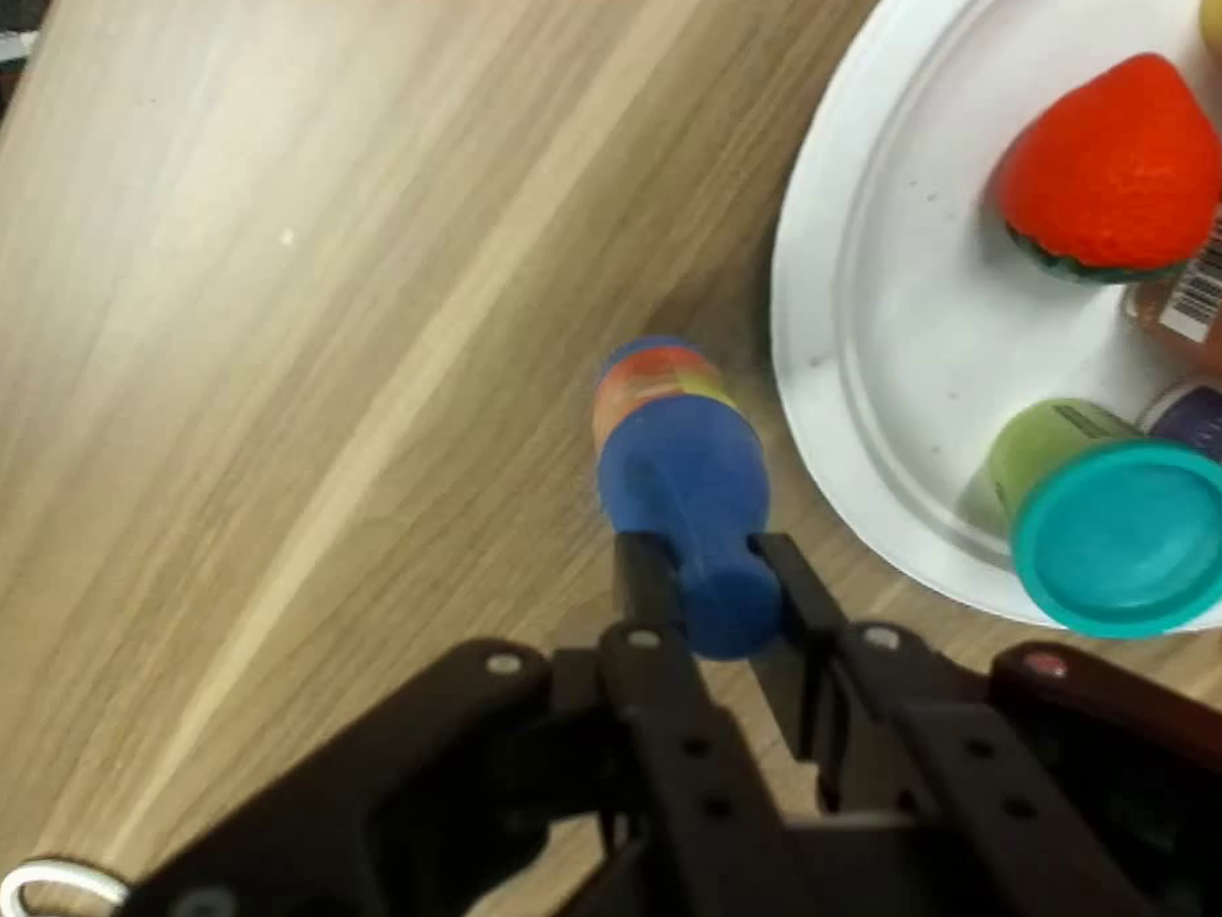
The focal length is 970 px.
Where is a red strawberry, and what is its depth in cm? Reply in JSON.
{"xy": [1115, 168], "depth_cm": 20.7}
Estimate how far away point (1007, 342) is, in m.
0.266
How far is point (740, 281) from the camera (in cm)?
26.1
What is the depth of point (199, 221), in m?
0.257
